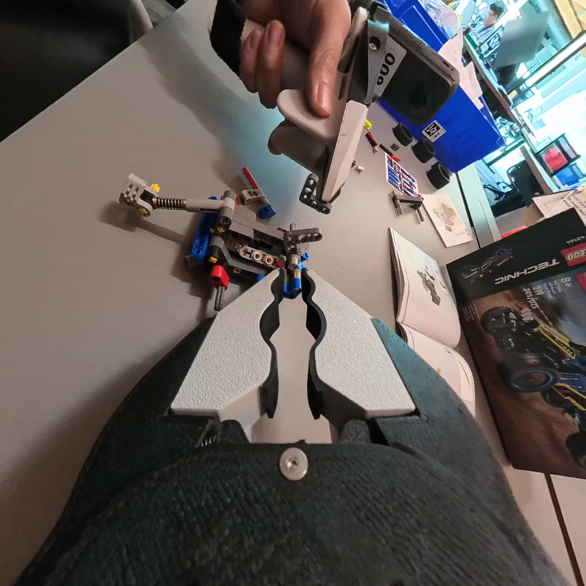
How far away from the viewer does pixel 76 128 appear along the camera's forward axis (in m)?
0.150

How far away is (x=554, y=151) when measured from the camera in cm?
317.2

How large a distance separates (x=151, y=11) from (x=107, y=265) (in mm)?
358

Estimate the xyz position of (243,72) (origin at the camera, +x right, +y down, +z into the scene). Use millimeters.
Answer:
(-37, -165, 184)

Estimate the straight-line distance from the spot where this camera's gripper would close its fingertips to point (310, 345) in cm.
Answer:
6.5

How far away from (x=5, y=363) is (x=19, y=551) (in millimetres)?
67

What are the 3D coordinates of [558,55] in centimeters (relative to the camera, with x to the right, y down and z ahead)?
(315.9, -282.1, 292.3)

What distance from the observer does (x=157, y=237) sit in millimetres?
153

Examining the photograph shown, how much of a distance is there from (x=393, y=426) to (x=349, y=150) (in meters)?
0.163

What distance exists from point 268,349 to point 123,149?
0.173 meters

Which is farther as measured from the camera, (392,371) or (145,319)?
(145,319)

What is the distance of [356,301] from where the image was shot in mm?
236

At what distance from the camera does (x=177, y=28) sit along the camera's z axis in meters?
0.236

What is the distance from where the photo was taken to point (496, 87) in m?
2.426

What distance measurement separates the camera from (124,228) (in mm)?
145

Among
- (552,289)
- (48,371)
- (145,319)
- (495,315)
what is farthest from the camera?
(495,315)

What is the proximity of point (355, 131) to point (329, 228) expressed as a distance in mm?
102

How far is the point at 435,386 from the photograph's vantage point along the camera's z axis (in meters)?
0.070

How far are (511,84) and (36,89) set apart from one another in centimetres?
463.9

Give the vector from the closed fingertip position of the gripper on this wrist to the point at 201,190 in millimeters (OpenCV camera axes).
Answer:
(-68, -62, 31)

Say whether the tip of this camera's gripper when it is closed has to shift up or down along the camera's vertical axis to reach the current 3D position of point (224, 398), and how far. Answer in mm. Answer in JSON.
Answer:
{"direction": "down", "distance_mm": 43}

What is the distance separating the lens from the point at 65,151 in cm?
14.2

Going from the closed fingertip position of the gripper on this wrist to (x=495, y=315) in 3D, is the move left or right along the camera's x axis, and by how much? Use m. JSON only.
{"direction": "right", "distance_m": 0.250}

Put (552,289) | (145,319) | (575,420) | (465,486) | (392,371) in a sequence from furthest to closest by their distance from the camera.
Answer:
(552,289) > (575,420) > (145,319) > (392,371) > (465,486)

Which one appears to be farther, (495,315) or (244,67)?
(495,315)

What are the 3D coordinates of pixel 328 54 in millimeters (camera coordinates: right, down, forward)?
(23, -151, 156)
